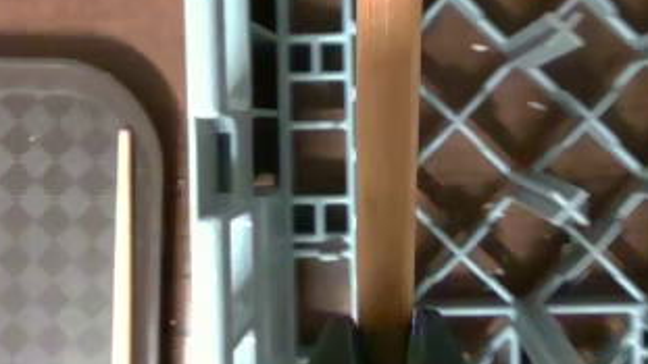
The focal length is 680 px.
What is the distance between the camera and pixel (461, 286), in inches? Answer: Measured from the camera, pixel (461, 286) is 11 inches away.
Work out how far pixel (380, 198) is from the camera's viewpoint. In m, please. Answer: In this image, the depth of pixel (380, 198) is roughly 0.09 meters.
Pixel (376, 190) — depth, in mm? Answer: Pixel (376, 190) sits 86 millimeters from the camera.
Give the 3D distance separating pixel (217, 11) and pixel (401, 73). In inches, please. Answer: Straight-line distance, pixel (217, 11) to pixel (401, 73): 5 inches.
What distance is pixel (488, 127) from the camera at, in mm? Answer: The range from the camera to pixel (488, 127) is 283 millimeters.
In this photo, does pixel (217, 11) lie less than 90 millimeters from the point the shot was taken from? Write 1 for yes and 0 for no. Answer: 0
